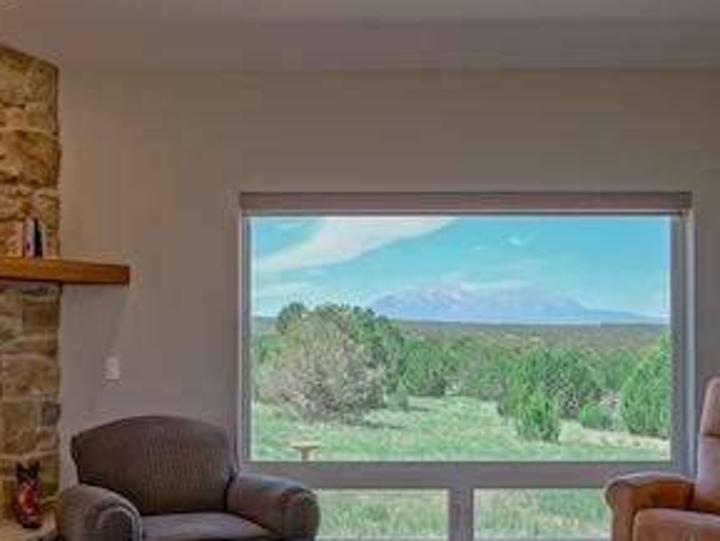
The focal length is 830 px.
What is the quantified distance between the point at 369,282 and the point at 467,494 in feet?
4.16

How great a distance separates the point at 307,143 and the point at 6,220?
166 cm

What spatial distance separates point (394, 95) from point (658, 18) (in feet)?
4.22

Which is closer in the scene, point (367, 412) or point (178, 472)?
point (178, 472)

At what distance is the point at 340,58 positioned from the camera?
4.54m

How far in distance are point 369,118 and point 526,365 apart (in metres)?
1.60

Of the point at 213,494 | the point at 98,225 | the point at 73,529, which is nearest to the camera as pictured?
the point at 73,529

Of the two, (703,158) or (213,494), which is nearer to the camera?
(213,494)

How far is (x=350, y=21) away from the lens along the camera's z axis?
4259 mm

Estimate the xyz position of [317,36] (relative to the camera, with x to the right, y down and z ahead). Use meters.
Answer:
(-0.24, -1.17, 4.35)

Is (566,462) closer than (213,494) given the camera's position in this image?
No

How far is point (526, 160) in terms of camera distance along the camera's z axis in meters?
4.74

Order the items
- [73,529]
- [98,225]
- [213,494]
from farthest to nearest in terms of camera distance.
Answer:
[98,225] > [213,494] > [73,529]

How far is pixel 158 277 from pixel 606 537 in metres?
2.80

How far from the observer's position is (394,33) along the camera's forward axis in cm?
440

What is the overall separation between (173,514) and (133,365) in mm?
1066

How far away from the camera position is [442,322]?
4726 millimetres

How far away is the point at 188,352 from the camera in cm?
439

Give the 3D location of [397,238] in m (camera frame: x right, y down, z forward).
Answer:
(0.18, -0.17, 4.72)

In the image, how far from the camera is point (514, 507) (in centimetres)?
458

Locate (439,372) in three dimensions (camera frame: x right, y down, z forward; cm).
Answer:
(42, 58, 468)

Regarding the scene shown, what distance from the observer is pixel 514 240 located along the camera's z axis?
15.8 ft

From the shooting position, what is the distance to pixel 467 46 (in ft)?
14.9
